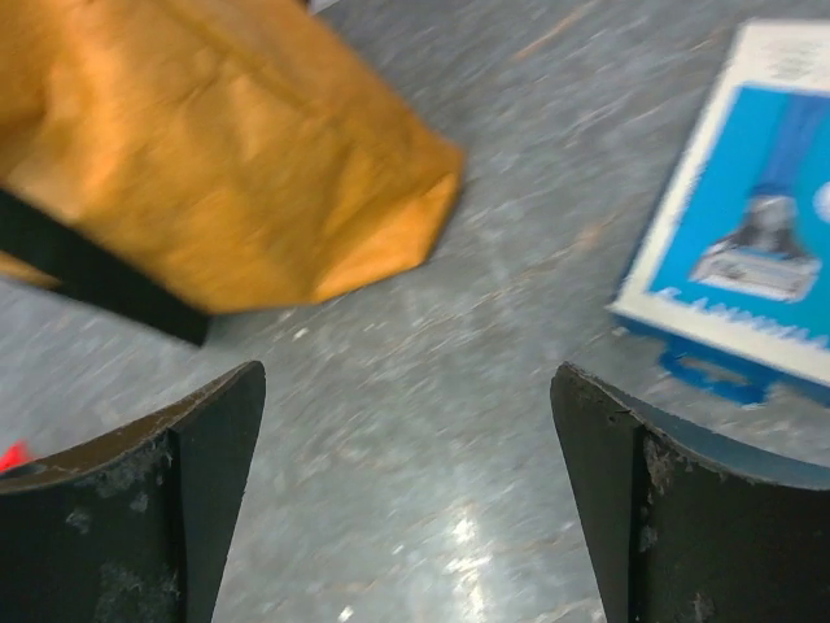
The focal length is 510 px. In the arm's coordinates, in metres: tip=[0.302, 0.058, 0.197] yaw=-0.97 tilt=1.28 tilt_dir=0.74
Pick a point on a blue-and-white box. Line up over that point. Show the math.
Blue-and-white box: pixel (759, 208)
Spot straight below the gripper: (546, 439)
Gap right in the picture ~ 0.129 m
Gap up in the picture ~ 0.104 m
Picture right, in the arm's axes = (cos(yaw), sin(yaw)) = (cos(-0.97), sin(-0.97)) = (0.565, -0.825)
Picture up, in the arm's axes = (-sin(yaw), cos(yaw)) = (0.825, 0.565)
Move = gap right * picture right + gap up * picture up = 0.129 * (0.565, -0.825) + 0.104 * (0.825, 0.565) = (0.159, -0.048) m
Target = tip + move = (0.302, 0.058) + (0.159, -0.048) = (0.461, 0.010) m
Length of the move = sqrt(0.159**2 + (-0.048)**2) = 0.166 m
Lined up to begin with (within 0.02 m)? 0.166 >= 0.02, so no
